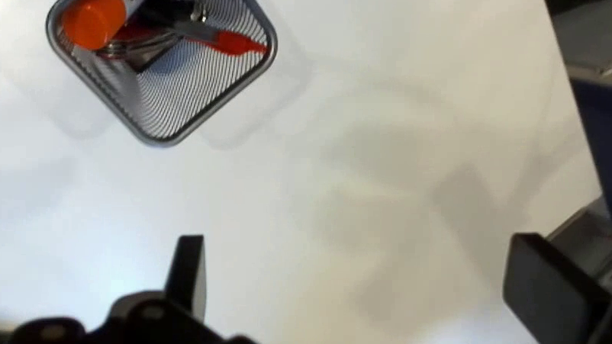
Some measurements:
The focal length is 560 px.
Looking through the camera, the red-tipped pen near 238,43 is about 32.6 cm away.
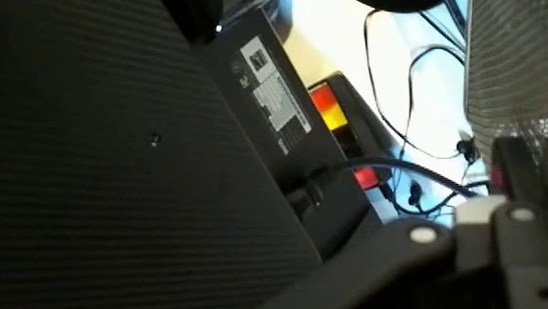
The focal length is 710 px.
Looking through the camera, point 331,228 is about 44.8 cm away.
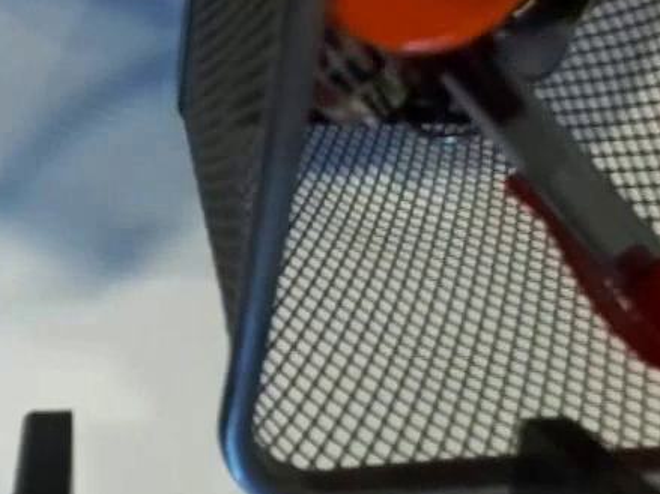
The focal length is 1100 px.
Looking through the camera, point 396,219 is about 25.9 cm away.
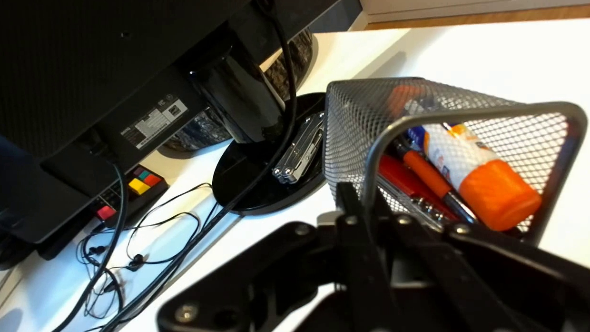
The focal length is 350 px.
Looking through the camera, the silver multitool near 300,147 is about 38.2 cm away.
